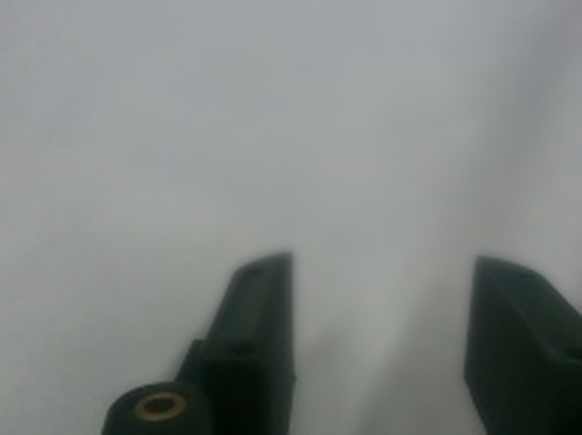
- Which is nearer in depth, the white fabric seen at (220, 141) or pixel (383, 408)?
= pixel (383, 408)
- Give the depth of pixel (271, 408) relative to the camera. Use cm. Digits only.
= 7.2
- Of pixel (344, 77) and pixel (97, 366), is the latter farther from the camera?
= no
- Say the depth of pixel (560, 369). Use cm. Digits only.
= 6.7
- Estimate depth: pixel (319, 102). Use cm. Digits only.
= 16.9
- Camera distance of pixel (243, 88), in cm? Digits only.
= 17.1
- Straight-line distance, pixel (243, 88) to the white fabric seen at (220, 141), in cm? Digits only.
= 2.1
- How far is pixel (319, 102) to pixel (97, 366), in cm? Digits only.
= 9.0
